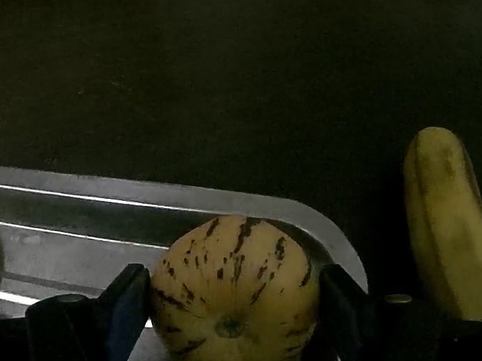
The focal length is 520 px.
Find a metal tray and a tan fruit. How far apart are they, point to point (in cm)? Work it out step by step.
Metal tray: pixel (52, 232), depth ≈ 20.9 cm
Tan fruit: pixel (234, 289), depth ≈ 12.7 cm
Offset across the image ≈ 7.7 cm
Depth offset = 20.9 - 12.7 = 8.2 cm
Distance = sqrt(offset across the image^2 + depth offset^2) = sqrt(7.7^2 + 8.2^2) = 11.2 cm
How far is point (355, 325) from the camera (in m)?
0.104
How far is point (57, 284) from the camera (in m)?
0.194
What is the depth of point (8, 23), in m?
0.308
